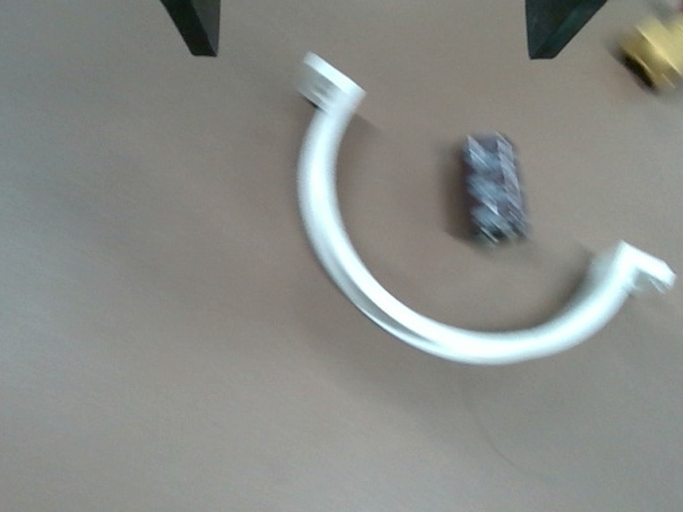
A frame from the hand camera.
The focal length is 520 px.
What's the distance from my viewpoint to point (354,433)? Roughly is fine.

22 centimeters

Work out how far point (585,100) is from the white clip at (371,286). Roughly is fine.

19 centimeters

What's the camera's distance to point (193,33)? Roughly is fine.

13 centimeters

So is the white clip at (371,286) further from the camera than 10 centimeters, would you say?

yes

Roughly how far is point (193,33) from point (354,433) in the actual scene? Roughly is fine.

16 centimeters

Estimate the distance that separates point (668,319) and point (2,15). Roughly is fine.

37 centimeters

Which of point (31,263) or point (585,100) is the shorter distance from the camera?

point (31,263)

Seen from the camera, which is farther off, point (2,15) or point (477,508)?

point (2,15)

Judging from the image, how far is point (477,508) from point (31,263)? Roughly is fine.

21 centimeters

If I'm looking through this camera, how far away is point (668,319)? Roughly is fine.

26 centimeters

